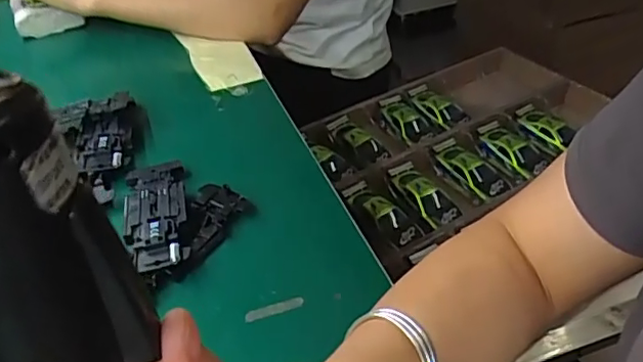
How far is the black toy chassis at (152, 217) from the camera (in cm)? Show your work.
Endpoints: (151, 165), (156, 271)
Real size ≈ 8.3 cm
Size in the image = √((156 − 151)² + (271 − 165)²) = 106 px
Focal length ≈ 580 px
Distance = focal length × real size ÷ size in the image = 580 × 8.3 ÷ 106 = 45.4 cm
